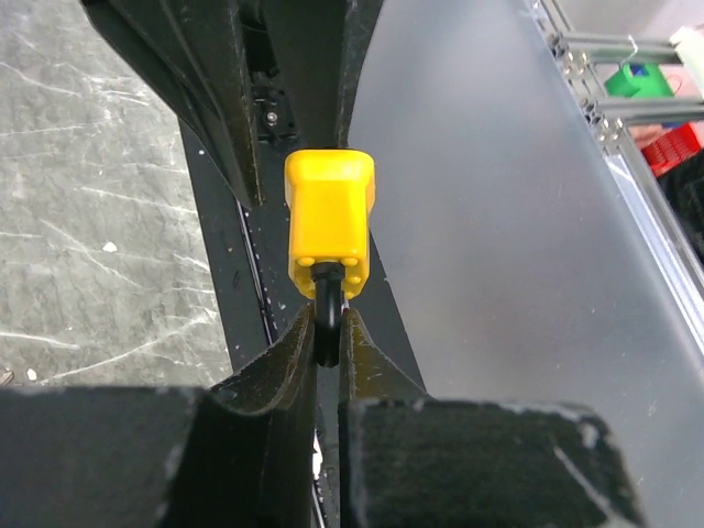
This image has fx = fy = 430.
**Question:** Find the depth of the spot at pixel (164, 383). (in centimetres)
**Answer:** Estimated at 32.5 centimetres.

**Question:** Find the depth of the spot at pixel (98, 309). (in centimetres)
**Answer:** Estimated at 32.7 centimetres.

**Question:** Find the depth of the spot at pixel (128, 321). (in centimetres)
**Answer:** Estimated at 33.0 centimetres.

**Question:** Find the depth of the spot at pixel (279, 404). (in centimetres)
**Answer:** Estimated at 6.8 centimetres.

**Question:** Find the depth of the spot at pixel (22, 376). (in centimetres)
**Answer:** Estimated at 29.7 centimetres.

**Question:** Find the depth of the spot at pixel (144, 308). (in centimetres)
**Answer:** Estimated at 33.8 centimetres.

